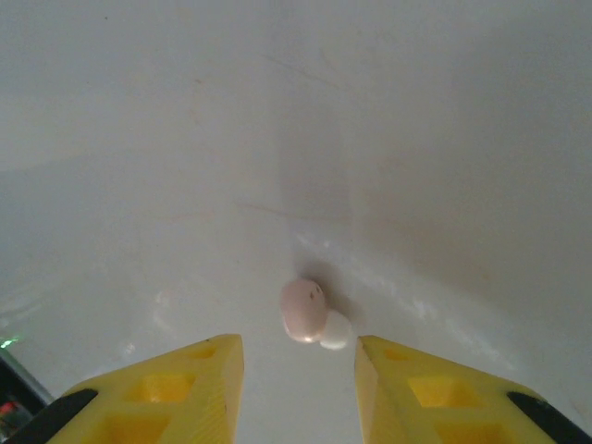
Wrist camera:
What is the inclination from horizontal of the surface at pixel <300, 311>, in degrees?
About 34 deg.
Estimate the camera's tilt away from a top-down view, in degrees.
About 34 deg.
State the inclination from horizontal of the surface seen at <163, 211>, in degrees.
About 0 deg.
